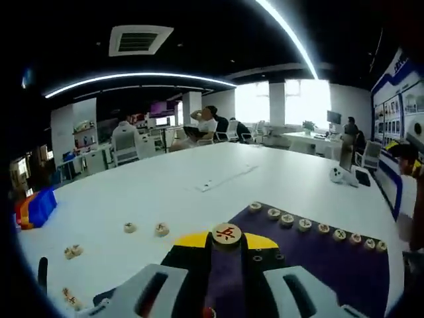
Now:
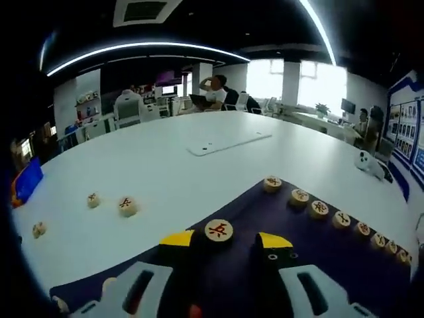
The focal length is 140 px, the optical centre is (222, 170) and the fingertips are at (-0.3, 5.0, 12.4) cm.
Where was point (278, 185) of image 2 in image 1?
[258, 208]
